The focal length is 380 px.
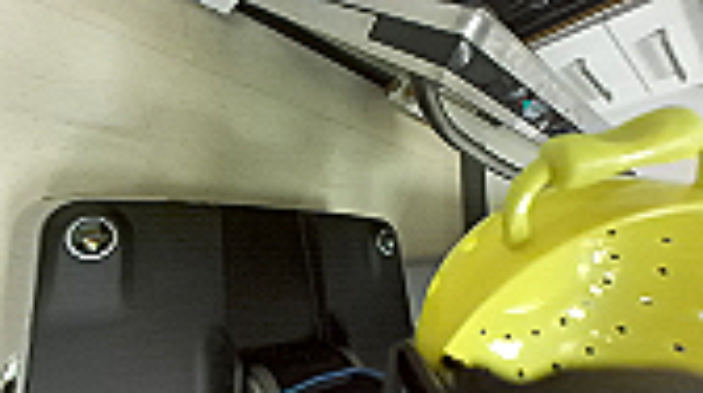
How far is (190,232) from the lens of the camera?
1.845 ft

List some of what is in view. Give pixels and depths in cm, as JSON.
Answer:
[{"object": "handle", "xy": [625, 156], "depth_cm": 10.4}]

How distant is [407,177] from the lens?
137.7 cm

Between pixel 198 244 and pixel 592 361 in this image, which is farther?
pixel 198 244

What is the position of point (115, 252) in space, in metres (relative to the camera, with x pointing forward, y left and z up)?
(0.498, 0.310, -0.074)

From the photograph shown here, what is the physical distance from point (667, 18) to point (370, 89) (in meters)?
0.790

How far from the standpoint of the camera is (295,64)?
1115 mm

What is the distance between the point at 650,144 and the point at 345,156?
1.098m

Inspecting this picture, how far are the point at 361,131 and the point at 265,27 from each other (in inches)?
16.70

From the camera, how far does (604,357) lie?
0.558 ft

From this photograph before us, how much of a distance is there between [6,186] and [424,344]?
0.822m

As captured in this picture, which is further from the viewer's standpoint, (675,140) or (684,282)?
(684,282)

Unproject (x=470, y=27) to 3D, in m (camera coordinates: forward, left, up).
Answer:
(0.363, -0.114, 0.162)

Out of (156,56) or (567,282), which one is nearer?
(567,282)

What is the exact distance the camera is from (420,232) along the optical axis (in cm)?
137.7

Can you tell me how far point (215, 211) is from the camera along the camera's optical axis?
594 mm

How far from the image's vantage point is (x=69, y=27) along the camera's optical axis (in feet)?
2.508

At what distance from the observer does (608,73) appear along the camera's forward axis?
1.024m
